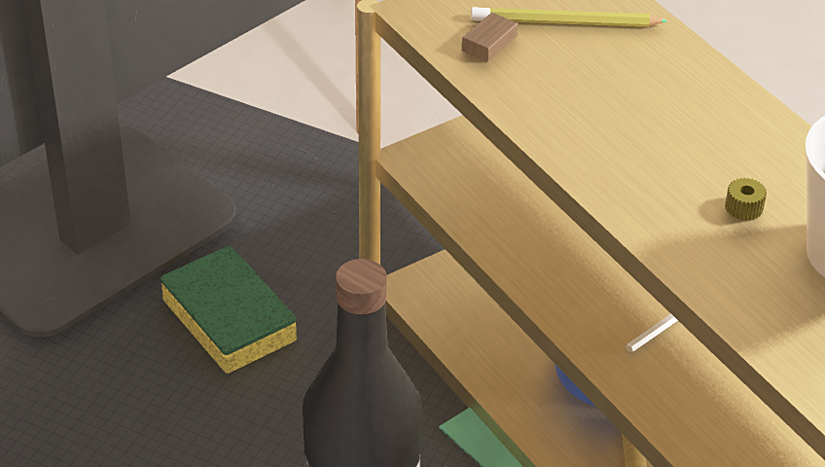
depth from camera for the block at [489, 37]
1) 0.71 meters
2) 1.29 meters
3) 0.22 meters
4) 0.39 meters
2
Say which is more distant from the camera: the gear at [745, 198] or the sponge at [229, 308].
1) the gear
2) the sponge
2
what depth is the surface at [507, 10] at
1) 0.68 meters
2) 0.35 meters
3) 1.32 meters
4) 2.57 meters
3
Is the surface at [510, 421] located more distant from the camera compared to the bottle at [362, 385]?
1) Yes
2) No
1
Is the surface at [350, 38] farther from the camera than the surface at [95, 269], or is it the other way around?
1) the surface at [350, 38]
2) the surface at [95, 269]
1
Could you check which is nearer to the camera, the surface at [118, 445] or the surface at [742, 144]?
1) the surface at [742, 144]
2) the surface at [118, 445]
1
